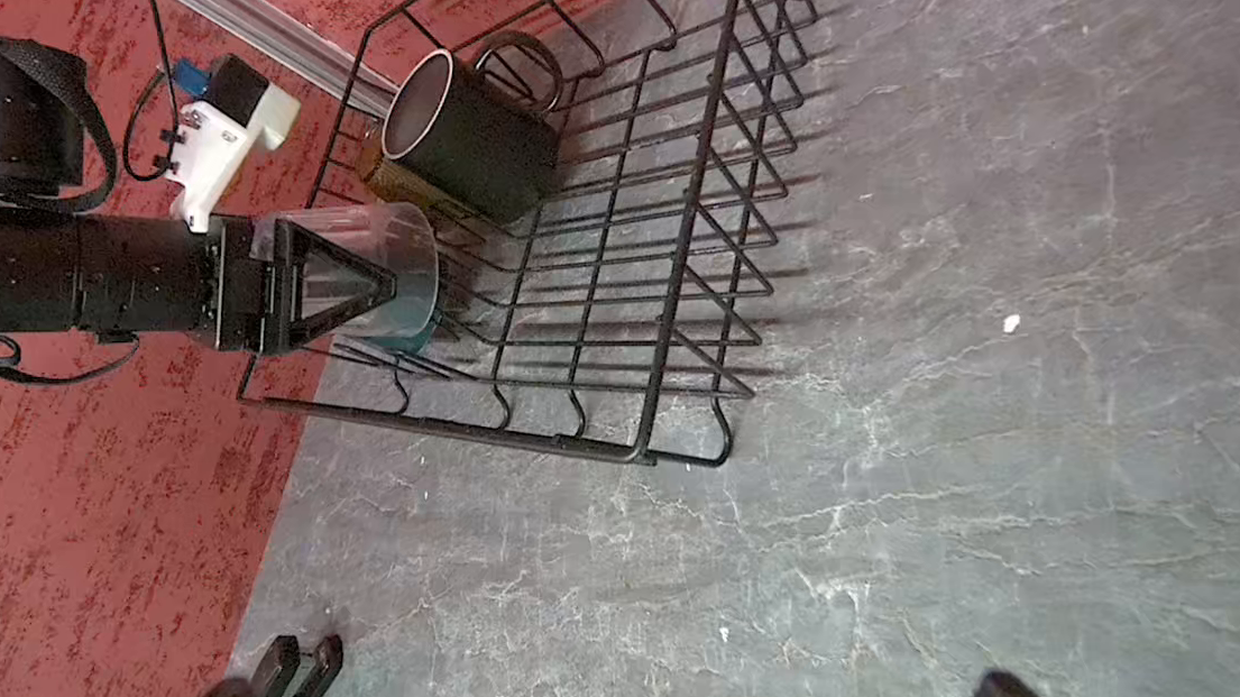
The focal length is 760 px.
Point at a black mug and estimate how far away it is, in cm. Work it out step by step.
Pixel: (469, 138)
Opposite edges: (412, 70), (556, 155)
Apparent size = √((556 - 412)² + (155 - 70)²) = 167 px
True size ≈ 11.4 cm
Depth = focal length · true size / apparent size = 760 · 11.4 / 167 = 51.9 cm
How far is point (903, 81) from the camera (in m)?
0.396
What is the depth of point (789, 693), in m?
0.326
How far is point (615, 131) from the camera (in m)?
0.558
